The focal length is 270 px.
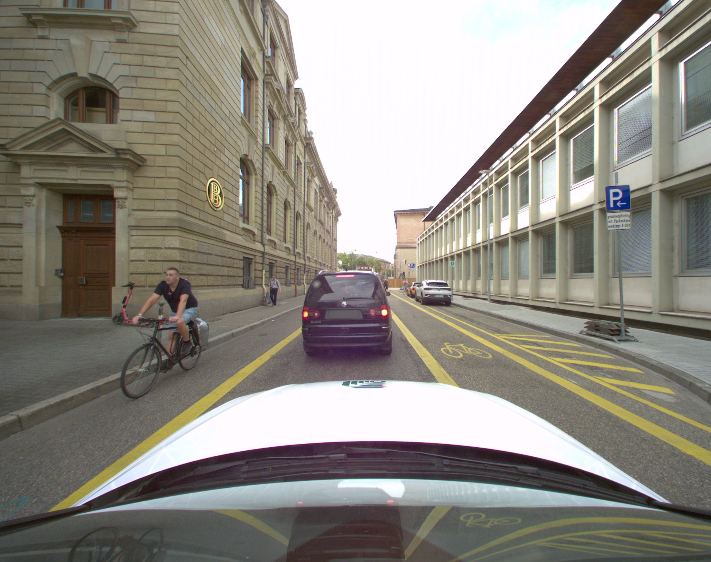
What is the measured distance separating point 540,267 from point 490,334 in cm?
792

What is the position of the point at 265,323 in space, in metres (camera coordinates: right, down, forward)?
(-3.60, 1.66, 10.08)

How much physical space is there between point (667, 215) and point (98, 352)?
1441cm

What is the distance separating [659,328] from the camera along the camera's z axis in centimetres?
765

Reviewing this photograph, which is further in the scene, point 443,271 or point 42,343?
point 443,271

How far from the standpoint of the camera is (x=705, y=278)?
22.3 ft

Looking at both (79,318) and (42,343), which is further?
(79,318)

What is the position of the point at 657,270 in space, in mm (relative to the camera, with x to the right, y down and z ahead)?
(8537, -257, 7638)

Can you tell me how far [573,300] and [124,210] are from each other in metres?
16.7

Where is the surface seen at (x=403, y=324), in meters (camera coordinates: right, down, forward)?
(1.47, 1.52, 9.14)

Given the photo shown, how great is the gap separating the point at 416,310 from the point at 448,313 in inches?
62.0

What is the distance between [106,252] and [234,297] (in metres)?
4.40

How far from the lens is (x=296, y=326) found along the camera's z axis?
9157mm

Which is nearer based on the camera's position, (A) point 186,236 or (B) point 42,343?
(B) point 42,343

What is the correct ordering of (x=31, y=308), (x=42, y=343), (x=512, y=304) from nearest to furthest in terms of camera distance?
(x=42, y=343), (x=31, y=308), (x=512, y=304)

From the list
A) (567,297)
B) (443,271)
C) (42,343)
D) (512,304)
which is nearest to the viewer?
(42,343)

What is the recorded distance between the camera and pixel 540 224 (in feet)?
42.1

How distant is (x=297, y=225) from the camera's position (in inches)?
983

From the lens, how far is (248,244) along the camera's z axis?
13.1m

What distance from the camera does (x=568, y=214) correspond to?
11.0m

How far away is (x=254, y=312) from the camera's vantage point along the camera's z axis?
11993 millimetres

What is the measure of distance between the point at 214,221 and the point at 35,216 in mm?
4715

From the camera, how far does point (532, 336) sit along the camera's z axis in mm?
7638
